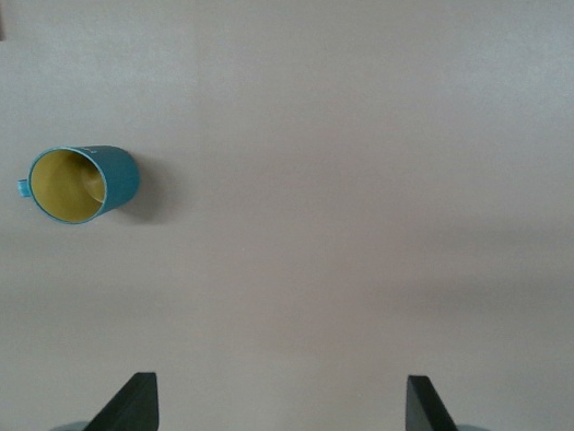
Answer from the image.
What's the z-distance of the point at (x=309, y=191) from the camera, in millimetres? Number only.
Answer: 532
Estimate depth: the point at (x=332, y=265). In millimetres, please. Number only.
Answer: 548
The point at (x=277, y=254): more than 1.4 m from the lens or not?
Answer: no
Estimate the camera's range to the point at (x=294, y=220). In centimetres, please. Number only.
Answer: 54
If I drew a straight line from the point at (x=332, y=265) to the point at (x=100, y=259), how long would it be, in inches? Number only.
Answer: 12
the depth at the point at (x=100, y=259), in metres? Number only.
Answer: 0.57
